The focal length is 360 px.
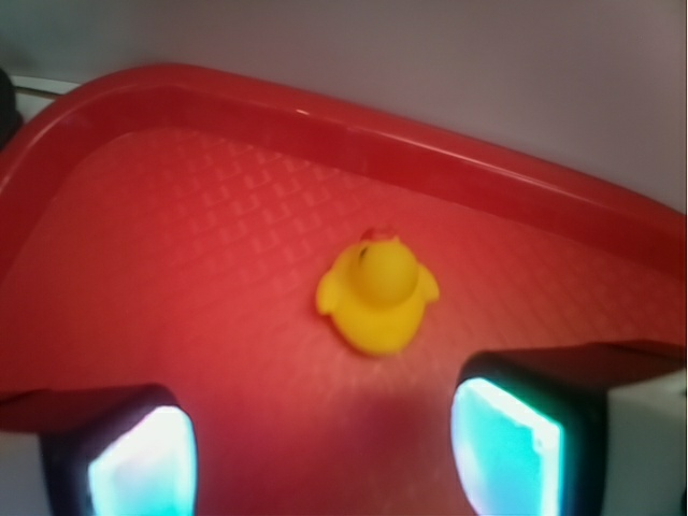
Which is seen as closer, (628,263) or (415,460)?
(415,460)

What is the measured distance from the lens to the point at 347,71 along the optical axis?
4.90 inches

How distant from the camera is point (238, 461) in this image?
98 millimetres

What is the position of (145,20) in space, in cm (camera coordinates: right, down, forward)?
(-6.8, -9.1, 12.4)

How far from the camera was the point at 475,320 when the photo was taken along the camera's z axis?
118mm

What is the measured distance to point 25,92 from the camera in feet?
0.481

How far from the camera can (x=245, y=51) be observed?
127 millimetres

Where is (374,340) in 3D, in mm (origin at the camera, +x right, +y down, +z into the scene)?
(13, 21, 98)

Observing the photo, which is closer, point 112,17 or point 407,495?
point 407,495

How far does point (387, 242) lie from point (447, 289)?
0.041m

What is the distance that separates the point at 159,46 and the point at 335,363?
13.6cm

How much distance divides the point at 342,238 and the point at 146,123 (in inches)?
3.53

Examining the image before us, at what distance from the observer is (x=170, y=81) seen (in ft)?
0.428

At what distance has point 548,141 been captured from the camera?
12.6cm

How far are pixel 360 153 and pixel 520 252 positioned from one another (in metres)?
0.070

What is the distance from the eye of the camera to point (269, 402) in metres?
0.104

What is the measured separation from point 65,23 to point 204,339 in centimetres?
14.1

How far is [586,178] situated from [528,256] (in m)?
0.038

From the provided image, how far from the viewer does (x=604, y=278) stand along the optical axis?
129 millimetres

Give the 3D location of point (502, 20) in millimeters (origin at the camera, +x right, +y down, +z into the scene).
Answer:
(51, -71, 97)
